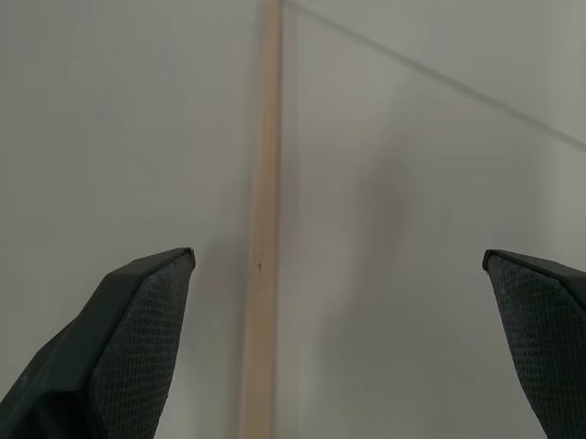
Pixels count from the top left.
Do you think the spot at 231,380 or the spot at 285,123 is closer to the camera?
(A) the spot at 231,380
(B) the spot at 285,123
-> (A) the spot at 231,380
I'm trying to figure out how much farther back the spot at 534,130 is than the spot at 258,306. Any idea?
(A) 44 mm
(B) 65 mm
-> (A) 44 mm
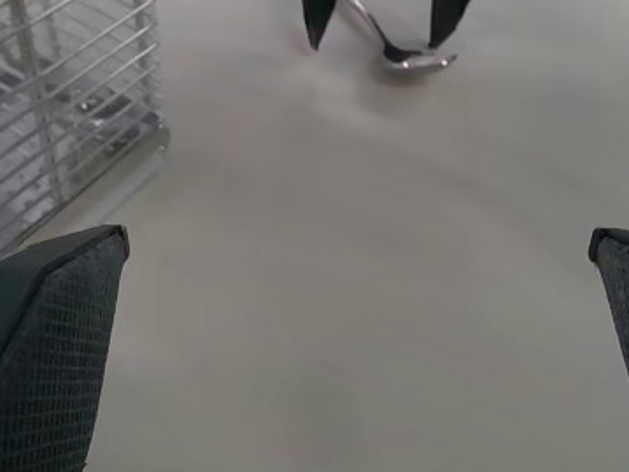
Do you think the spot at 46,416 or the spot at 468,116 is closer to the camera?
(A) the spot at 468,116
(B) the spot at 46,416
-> (B) the spot at 46,416
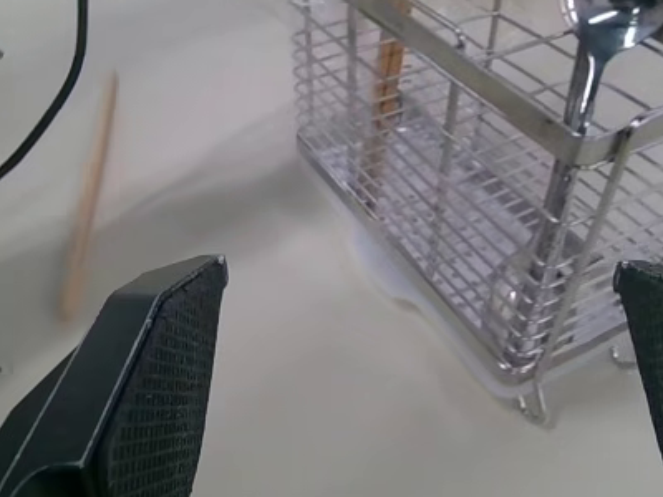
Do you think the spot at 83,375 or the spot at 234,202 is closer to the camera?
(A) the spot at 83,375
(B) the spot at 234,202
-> (A) the spot at 83,375
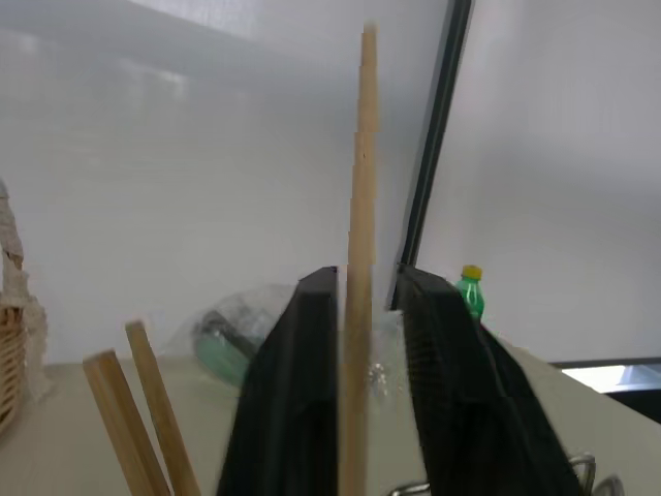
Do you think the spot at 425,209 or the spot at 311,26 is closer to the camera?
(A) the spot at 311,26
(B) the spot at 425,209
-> (A) the spot at 311,26
